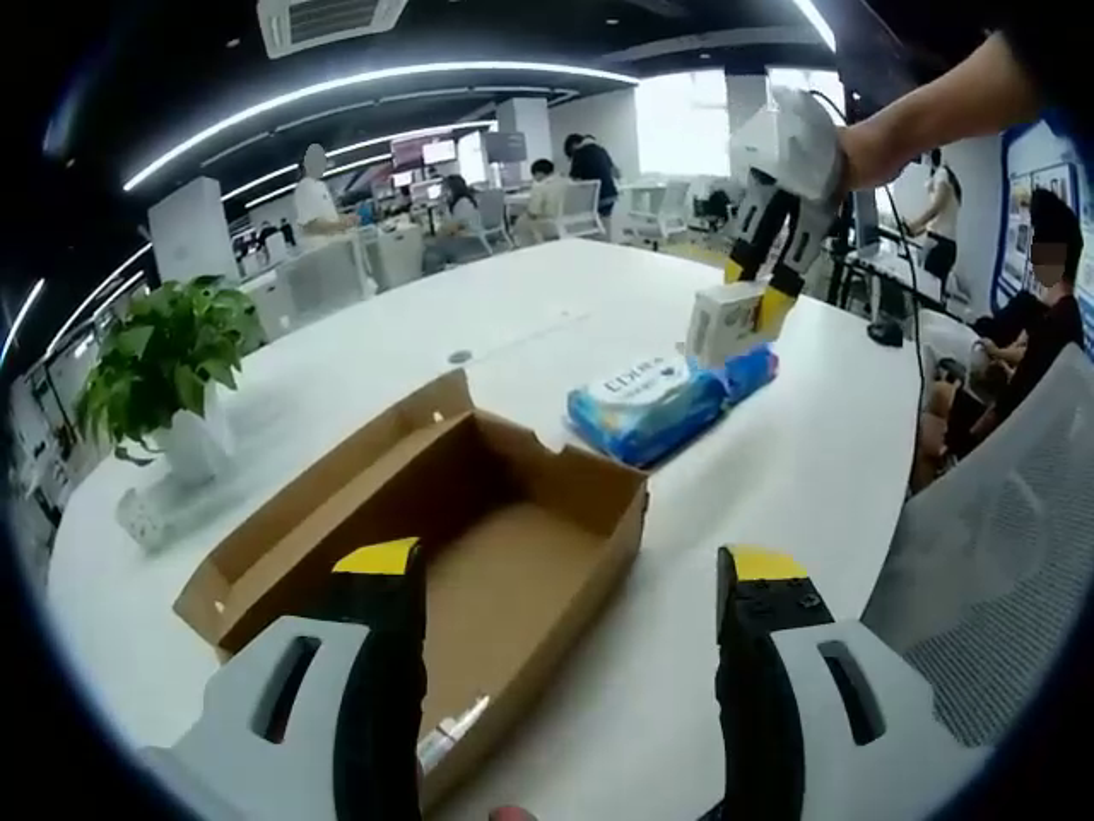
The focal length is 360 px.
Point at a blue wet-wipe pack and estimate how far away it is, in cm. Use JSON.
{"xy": [636, 414], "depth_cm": 31.7}
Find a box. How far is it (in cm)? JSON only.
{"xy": [530, 531], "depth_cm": 29.0}
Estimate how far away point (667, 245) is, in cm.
361.8
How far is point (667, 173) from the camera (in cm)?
464.9
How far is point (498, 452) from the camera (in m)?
0.29
